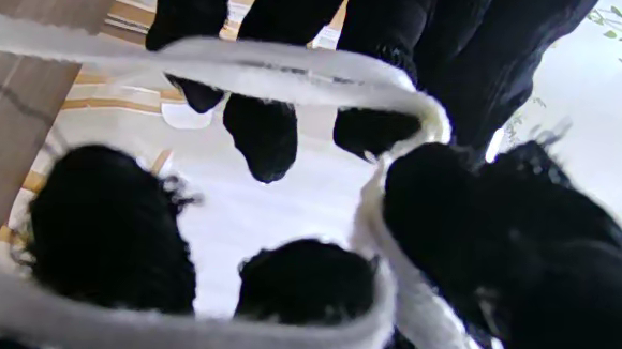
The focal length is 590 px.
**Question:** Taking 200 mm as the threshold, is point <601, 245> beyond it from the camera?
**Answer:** No.

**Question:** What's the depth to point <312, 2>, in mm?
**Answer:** Around 176 mm.

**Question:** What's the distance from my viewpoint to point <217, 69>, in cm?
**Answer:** Around 15.7 cm.

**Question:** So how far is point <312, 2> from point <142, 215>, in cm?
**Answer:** Around 11.1 cm.

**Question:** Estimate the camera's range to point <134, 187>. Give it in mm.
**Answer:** Around 84 mm.

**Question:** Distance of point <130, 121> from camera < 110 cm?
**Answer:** Yes.

